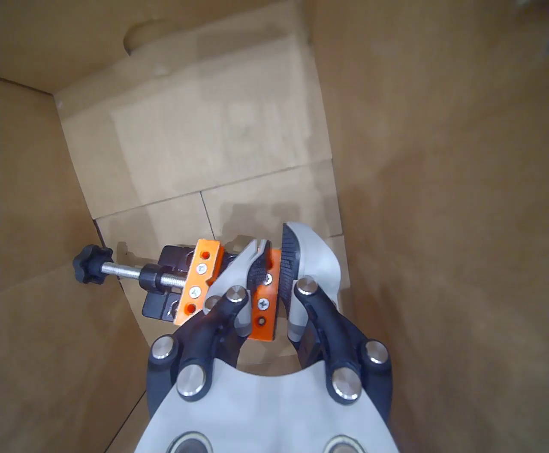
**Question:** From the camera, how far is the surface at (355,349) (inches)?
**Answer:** Roughly 2.9in.

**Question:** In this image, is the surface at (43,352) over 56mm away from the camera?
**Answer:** Yes

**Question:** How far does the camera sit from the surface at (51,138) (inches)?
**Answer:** That's 6.3in.

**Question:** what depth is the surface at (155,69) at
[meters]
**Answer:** It's 0.152m away.

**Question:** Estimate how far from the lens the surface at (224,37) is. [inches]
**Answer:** About 5.6in from the camera.

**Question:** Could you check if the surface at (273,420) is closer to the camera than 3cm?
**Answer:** No

